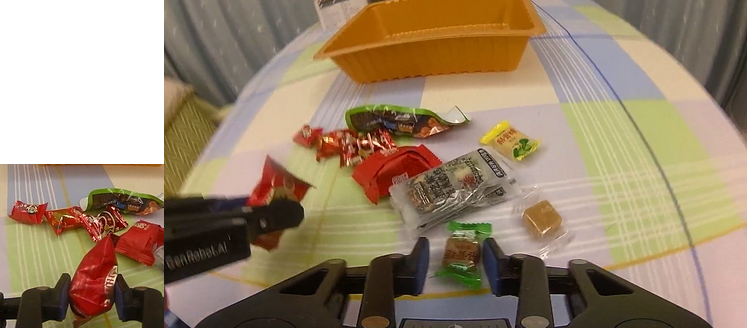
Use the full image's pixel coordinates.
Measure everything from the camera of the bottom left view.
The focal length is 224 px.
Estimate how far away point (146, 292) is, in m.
0.100
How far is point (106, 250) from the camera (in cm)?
14.1
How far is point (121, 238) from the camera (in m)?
0.225
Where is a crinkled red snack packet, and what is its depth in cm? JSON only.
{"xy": [94, 284], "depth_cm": 13.4}
